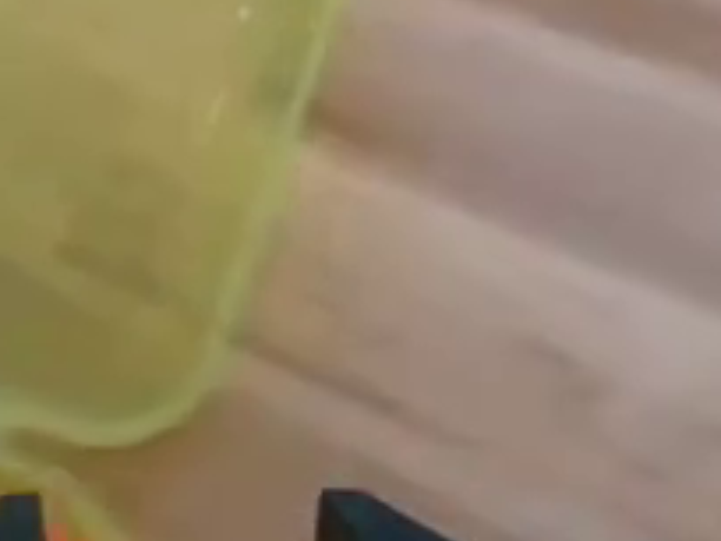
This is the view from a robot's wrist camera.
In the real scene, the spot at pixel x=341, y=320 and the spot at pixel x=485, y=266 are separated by three centimetres, point to point.
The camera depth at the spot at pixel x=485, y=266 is twenty-five centimetres.
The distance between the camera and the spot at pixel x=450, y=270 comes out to twenty-five centimetres.
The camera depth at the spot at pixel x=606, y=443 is twenty-four centimetres.
